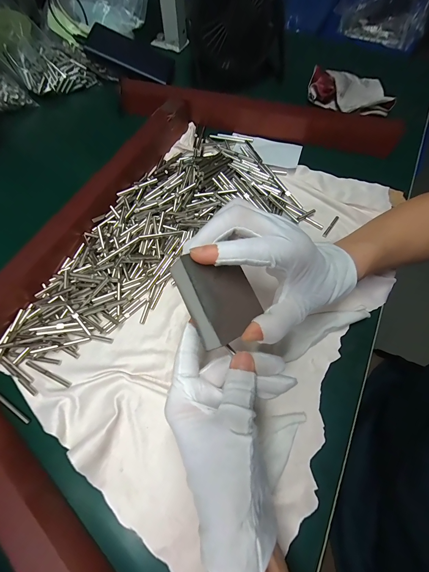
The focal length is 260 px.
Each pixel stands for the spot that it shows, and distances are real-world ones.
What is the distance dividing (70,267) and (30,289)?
46 mm

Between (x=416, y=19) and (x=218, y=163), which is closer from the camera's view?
(x=218, y=163)

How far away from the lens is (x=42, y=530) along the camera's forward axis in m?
0.185

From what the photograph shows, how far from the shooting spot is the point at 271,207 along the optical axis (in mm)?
331

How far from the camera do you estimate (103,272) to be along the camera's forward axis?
11.27 inches

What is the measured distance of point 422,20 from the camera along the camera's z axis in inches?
32.37

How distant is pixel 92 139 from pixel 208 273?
0.450 meters

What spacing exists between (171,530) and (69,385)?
0.156m

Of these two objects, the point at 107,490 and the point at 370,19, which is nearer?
the point at 107,490

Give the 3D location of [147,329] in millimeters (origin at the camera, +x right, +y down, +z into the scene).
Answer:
(-72, 47, 279)

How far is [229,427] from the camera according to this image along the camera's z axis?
153 mm

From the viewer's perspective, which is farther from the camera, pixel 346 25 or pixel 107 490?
pixel 346 25

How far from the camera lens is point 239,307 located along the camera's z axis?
7.51 inches

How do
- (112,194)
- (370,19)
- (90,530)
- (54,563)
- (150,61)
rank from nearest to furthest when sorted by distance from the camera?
(54,563)
(90,530)
(112,194)
(150,61)
(370,19)

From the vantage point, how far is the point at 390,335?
620mm

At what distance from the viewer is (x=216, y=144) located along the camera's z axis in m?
0.374

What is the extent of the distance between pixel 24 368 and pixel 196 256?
8.84 inches

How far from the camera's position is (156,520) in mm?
215

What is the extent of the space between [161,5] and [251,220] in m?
0.481

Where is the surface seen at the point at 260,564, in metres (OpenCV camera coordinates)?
(0.026, 0.158, 0.146)

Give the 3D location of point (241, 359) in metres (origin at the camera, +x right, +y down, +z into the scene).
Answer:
(0.019, 0.052, 0.181)

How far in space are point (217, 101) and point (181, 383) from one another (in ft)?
1.252

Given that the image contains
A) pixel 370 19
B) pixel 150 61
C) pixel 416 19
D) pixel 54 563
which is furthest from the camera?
pixel 370 19
